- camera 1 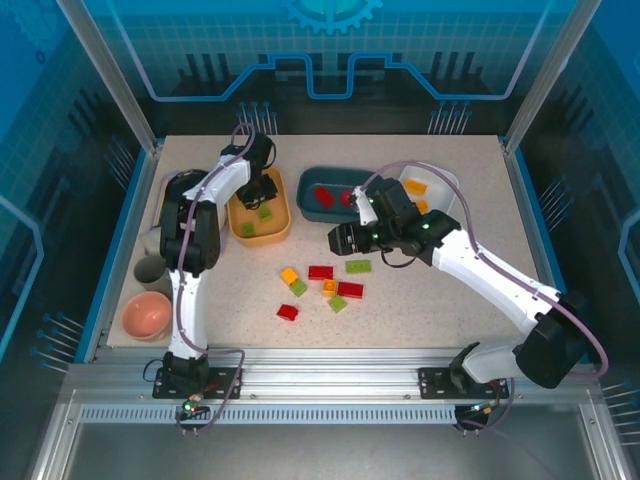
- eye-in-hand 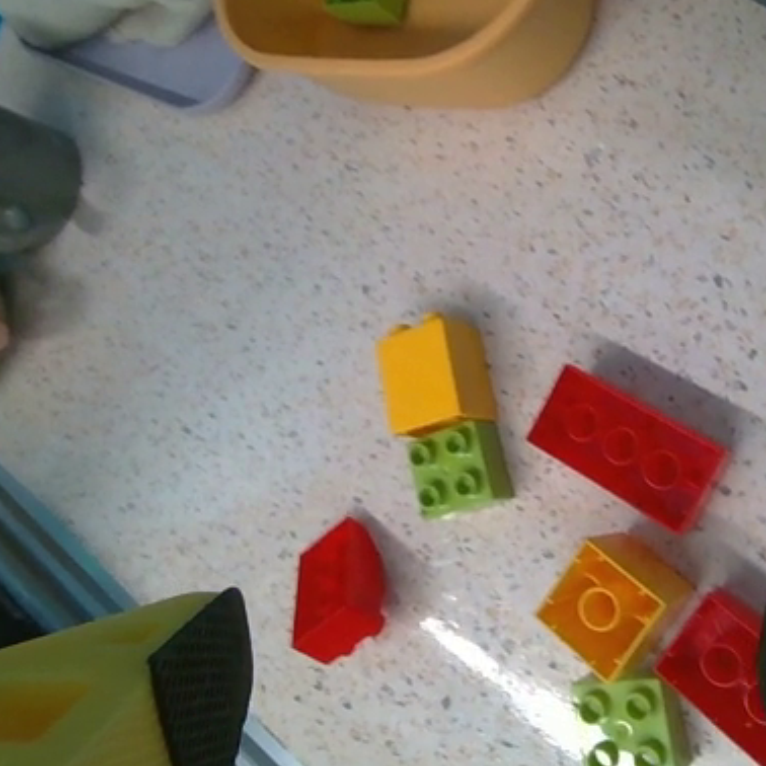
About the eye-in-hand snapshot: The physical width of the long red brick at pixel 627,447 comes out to 1.2 in.
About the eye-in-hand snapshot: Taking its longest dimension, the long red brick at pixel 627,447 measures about 2.5 in.
